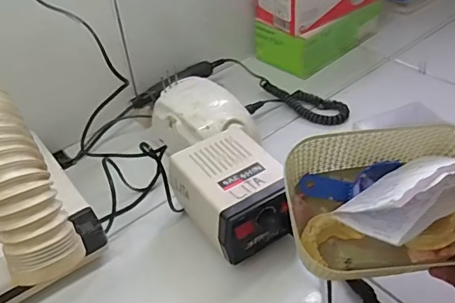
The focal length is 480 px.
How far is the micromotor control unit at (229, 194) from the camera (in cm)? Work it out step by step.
Edges: (203, 139), (267, 245)
True size ≈ 14.1 cm
Size in pixels = √((267 − 203)² + (245 − 139)²) = 124 px
Depth = focal length × true size ÷ size in pixels = 480 × 14.1 ÷ 124 = 54.6 cm
